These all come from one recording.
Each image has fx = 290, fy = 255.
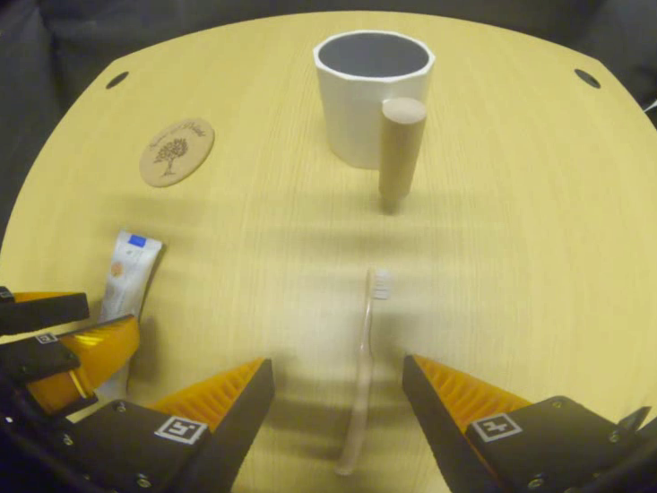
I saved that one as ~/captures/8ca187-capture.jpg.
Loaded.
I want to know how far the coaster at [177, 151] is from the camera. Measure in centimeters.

Looks like 26.5 cm.

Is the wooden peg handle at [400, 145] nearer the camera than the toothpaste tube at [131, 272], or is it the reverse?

That would be the wooden peg handle.

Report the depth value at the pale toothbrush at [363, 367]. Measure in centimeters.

Roughly 18.7 cm.

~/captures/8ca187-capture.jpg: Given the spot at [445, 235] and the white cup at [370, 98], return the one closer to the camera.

I'd say the white cup at [370, 98].

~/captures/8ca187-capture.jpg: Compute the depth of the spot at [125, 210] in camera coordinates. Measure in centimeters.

I'd say 25.5 cm.

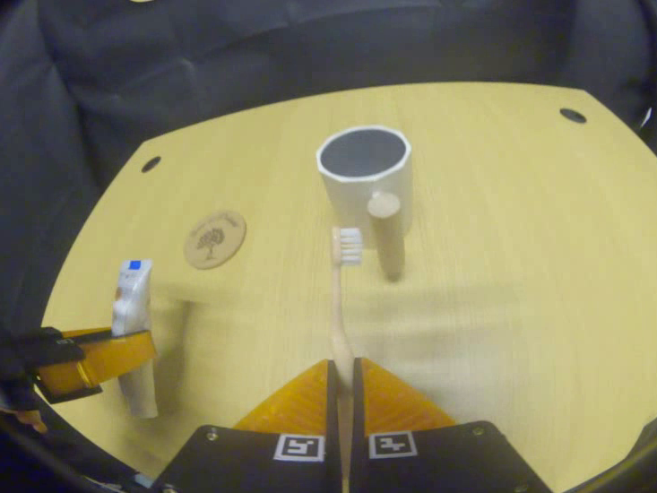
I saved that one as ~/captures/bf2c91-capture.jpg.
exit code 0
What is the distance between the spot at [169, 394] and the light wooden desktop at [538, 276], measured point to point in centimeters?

Around 40.4 cm.

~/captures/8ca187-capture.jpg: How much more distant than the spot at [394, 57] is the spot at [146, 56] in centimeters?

It's 19.6 cm farther away.

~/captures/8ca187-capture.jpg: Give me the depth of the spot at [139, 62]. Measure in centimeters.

36.9 cm.

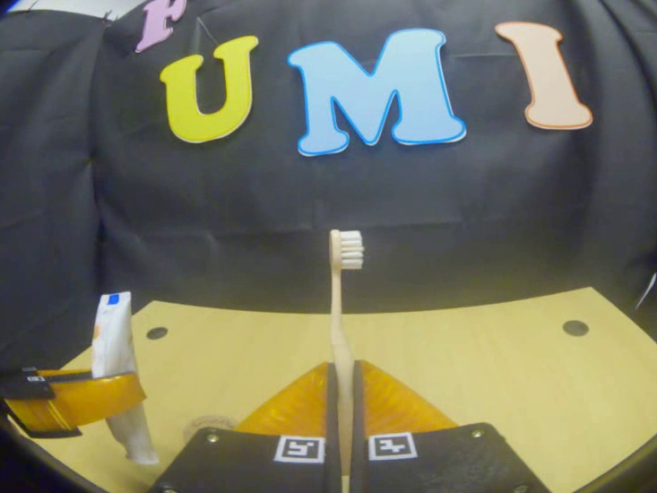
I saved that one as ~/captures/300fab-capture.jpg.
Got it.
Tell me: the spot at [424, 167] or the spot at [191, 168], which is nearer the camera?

Looks like the spot at [424, 167].

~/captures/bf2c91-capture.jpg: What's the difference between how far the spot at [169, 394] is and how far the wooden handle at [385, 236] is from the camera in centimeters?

3.9 cm more distance.

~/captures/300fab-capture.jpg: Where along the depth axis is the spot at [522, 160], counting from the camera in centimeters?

The camera is 48.2 cm from the spot at [522, 160].

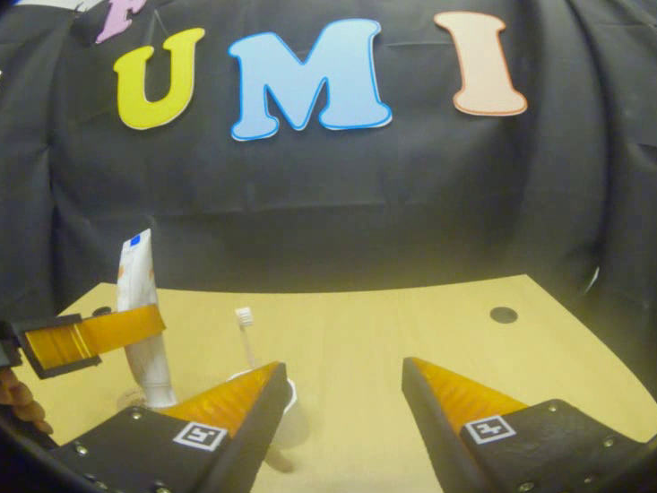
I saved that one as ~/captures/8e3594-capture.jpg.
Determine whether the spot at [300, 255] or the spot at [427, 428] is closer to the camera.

The spot at [427, 428], it seems.

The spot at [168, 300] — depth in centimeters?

Somewhere near 59.4 cm.

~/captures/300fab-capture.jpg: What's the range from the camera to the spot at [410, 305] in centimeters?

Its depth is about 65.7 cm.

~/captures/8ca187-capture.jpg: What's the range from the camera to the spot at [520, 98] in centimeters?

About 24.6 cm from the camera.

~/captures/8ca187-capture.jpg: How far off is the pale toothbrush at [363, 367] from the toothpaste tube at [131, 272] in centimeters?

I get 20.7 cm.

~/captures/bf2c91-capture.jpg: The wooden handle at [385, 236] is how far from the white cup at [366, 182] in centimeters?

About 5.1 cm apart.

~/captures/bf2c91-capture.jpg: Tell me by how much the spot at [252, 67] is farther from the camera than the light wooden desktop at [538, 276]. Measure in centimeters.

Approximately 32.7 cm.

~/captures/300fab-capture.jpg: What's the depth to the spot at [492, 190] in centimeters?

Roughly 52.5 cm.

